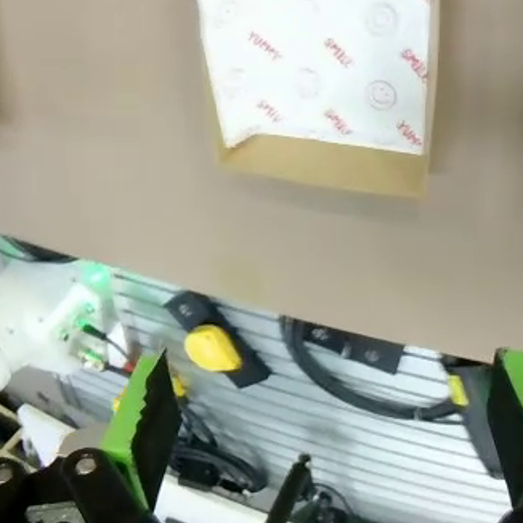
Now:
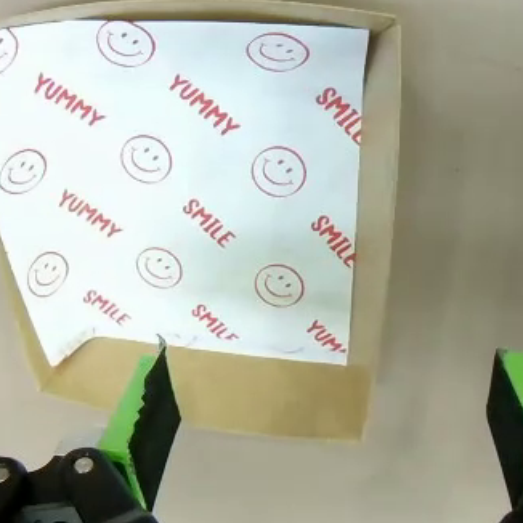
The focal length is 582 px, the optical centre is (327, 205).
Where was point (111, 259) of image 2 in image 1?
[275, 76]
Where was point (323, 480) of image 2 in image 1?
[405, 255]
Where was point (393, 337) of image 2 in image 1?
[453, 135]
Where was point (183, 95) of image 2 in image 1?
out of view
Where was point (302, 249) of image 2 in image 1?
[395, 70]
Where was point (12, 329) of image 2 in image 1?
[200, 134]
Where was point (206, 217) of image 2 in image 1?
[337, 49]
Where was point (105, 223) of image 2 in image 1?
[273, 53]
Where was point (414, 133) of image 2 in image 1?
out of view
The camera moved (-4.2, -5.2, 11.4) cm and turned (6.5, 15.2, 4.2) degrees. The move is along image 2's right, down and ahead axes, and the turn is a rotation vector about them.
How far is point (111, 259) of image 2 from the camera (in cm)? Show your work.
Match in image 1: (275, 76)
Lens distortion: too large to triangulate
Estimated depth ≈ 20.7 cm
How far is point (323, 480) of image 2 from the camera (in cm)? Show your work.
Match in image 1: (405, 255)
Lens distortion: too large to triangulate
Estimated depth ≈ 24.5 cm
